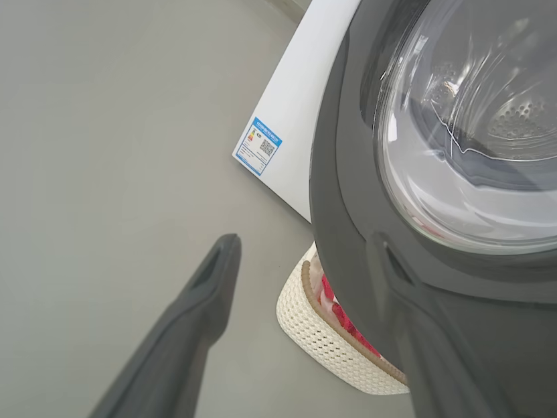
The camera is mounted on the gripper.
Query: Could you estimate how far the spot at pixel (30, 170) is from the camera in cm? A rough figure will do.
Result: Around 49 centimeters.
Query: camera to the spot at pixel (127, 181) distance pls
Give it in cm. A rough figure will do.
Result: Looks like 55 centimeters.
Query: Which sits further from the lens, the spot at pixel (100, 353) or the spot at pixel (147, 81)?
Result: Probably the spot at pixel (147, 81).
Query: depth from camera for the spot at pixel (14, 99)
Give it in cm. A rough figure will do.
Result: Around 52 centimeters.
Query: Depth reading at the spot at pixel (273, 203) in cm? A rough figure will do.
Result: Close to 68 centimeters.
